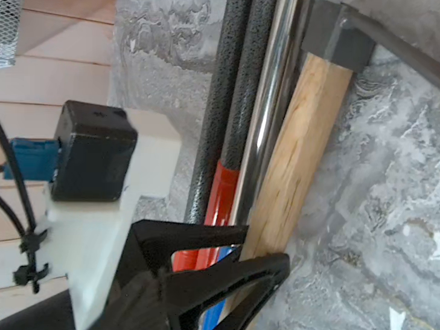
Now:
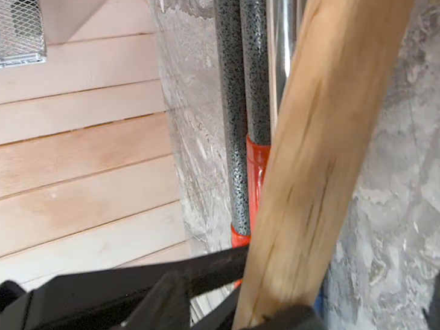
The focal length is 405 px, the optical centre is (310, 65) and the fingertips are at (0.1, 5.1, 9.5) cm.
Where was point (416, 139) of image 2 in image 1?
[338, 174]
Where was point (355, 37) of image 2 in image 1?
[314, 122]
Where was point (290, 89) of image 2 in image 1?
[280, 141]
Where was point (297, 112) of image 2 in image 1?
[285, 153]
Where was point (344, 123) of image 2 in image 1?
[305, 161]
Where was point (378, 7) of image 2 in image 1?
[325, 109]
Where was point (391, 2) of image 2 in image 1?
[333, 106]
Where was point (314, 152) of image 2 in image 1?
[291, 174]
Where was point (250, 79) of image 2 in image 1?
[232, 122]
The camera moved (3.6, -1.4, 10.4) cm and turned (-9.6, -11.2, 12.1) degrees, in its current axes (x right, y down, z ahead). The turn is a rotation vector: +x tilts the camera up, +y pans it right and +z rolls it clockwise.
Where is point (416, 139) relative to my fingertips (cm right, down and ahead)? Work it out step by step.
In image 1: (338, 174)
Lens distortion: small, but non-square pixels can throw off triangulation
Estimated depth ≈ 14.5 cm
Right of the camera = (x - centre x) · depth / focal length = (416 - 310) · 14.5 / 405 = 3.8 cm
Down from the camera = (y - centre y) · depth / focal length = (139 - 65) · 14.5 / 405 = 2.6 cm
Offset = (right, down, depth) - fingertips = (3.8, 2.6, 14.5) - (0.1, 5.1, 9.5) = (3.7, -2.5, 5.0) cm
Would closing now pinch that exact spot? no
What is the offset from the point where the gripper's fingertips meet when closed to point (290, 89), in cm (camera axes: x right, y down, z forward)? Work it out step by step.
In image 1: (280, 141)
Lens distortion: small
Without the rotation = (280, 141) rotated by (9.6, 11.2, -12.1) degrees = (368, 69)
Disparity in x = 368 - 290 = 78 px
Pixels from centre = 368 - 310 = 58 px
Depth = (focal length · move right - pixels from centre · move ahead) / disparity = (405 · 3.6 - 58 · 10.4) / 78 = (1458 - 603.2) / 78 = 854.8 / 78 = 11.0 cm
Right of the camera = (x - centre x) · depth / focal length = (290 - 310) · 11.0 / 405 = -0.5 cm
Down from the camera = (y - centre y) · depth / focal length = (89 - 65) · 11.0 / 405 = 0.7 cm
Offset = (right, down, depth) - fingertips = (-0.5, 0.7, 11.0) - (0.1, 5.1, 9.5) = (-0.6, -4.4, 1.5) cm
Would closing now pinch that exact spot? no
